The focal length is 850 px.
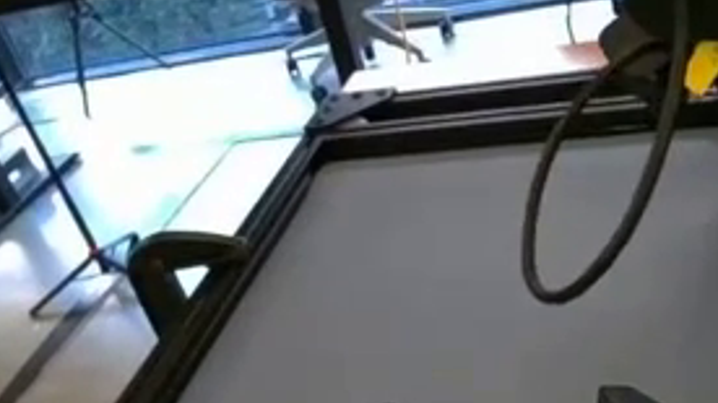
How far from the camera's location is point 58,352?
2.104 meters

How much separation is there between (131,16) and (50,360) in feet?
6.449

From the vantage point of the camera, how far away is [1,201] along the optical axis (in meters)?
2.867

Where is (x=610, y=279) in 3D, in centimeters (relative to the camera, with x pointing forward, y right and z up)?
(43.4, 13.2, -4.1)

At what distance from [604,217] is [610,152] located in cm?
7.5

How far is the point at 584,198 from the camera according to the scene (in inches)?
19.98

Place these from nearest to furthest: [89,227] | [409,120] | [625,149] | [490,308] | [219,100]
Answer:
[490,308] → [625,149] → [409,120] → [89,227] → [219,100]

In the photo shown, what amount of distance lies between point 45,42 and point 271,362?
143.15 inches

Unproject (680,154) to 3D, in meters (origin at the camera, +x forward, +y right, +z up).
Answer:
(0.520, 0.201, 0.029)

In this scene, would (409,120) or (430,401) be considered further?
(409,120)

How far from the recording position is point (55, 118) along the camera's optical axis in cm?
365.3

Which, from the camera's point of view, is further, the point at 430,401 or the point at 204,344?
the point at 204,344

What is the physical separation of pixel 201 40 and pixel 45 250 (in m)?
1.351

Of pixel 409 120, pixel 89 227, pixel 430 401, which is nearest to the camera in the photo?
pixel 430 401

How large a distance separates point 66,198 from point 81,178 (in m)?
0.312

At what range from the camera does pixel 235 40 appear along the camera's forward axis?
3.612m

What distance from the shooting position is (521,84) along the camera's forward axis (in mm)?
631

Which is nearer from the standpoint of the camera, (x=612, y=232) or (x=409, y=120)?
(x=612, y=232)

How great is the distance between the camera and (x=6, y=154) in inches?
121.77

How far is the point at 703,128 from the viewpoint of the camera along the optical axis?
0.540m

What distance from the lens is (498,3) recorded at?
3.247 metres

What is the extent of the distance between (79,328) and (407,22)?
168.7cm

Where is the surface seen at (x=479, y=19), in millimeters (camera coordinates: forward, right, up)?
(3277, 467, 688)
